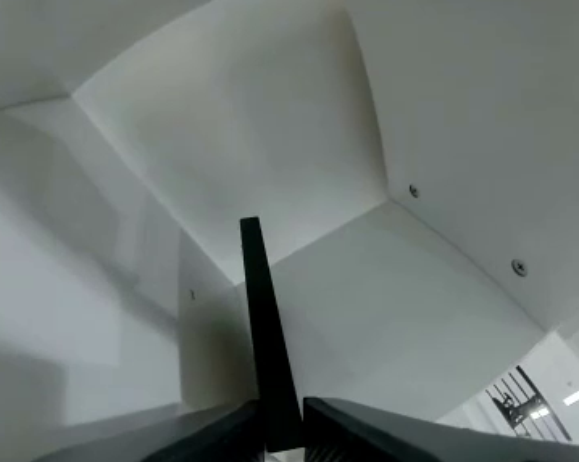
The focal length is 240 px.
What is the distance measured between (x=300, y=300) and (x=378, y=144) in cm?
19.1

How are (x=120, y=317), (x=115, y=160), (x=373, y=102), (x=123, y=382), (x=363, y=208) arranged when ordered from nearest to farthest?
(x=123, y=382) → (x=120, y=317) → (x=115, y=160) → (x=373, y=102) → (x=363, y=208)

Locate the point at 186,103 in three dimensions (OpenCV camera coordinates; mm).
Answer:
(-82, -106, 185)

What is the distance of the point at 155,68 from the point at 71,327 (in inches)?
7.35

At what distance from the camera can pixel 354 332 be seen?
0.20 meters

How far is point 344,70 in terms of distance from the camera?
0.21m

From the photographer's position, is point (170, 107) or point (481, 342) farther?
point (170, 107)

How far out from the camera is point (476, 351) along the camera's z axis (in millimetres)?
144

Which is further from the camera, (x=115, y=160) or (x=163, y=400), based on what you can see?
(x=115, y=160)

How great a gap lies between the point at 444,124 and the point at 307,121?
0.12 metres

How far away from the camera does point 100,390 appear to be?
6.5 centimetres

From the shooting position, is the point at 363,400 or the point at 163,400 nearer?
the point at 163,400

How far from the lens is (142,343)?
0.10 meters

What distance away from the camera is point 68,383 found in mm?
55

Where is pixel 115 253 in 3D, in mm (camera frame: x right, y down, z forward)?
(-101, 10, 124)

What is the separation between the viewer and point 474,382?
5.10 inches

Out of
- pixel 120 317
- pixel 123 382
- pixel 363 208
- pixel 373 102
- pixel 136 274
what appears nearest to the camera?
pixel 123 382

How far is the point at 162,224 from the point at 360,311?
0.19 meters

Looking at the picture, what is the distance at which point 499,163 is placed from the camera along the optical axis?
4.84 inches

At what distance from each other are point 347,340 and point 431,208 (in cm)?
14.6

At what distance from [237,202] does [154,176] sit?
83 millimetres

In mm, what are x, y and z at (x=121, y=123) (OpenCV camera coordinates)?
(-132, -92, 171)

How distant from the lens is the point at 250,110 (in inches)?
8.12
